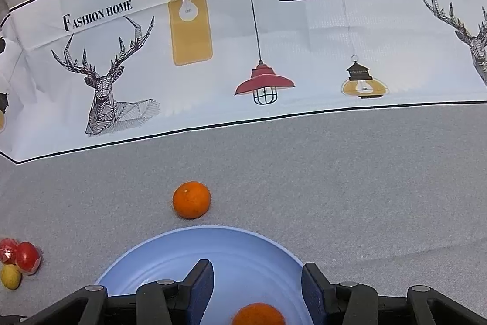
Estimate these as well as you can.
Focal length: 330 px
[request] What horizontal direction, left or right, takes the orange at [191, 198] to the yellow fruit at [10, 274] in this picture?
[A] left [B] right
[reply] [A] left
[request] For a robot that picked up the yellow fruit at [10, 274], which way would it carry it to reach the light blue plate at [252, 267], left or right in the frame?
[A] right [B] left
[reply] [A] right
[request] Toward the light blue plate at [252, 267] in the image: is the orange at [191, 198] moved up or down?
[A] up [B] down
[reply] [B] down
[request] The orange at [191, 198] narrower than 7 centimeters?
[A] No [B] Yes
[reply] [B] Yes
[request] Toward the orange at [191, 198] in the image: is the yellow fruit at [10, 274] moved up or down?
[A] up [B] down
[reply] [A] up
